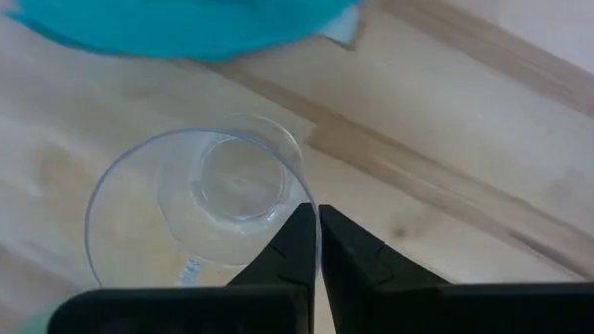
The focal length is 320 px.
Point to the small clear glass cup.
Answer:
(200, 202)

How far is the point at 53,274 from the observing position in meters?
0.23

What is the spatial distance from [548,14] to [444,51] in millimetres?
51

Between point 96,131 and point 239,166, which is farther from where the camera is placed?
point 96,131

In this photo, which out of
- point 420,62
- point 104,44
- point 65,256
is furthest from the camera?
point 65,256

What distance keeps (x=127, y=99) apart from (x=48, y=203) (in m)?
0.10

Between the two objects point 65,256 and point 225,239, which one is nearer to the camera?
point 225,239

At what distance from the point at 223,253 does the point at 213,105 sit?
0.286 ft

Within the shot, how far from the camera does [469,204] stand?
183mm

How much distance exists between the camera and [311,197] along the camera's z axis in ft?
0.61

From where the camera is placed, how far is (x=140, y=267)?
7.60 inches

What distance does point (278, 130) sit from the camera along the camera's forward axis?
7.34 inches

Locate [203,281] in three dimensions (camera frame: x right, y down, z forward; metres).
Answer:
(-0.057, 0.069, 0.193)

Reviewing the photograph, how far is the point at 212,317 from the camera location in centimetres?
3.5

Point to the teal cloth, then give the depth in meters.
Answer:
(186, 22), 0.147 meters

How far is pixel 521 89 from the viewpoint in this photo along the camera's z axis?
16.8cm

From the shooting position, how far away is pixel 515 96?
0.17 meters

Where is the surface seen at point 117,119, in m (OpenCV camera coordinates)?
(-0.112, -0.029, 0.197)
